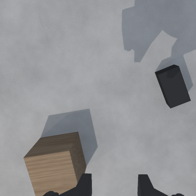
Relative distance to fingertips: is the cube at pixel 55,163 or the block at pixel 172,86 closer? -> cube
